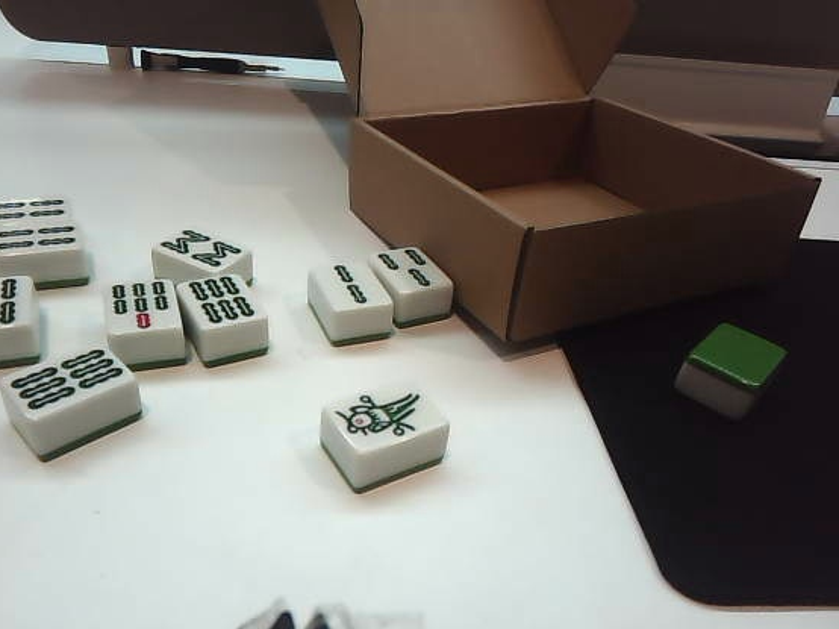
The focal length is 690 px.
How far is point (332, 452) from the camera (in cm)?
27.3
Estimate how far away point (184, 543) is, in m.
0.242
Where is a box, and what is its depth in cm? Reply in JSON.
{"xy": [568, 208], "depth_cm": 48.5}
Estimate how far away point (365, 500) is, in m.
0.264
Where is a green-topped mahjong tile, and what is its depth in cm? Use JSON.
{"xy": [736, 355], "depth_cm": 31.7}
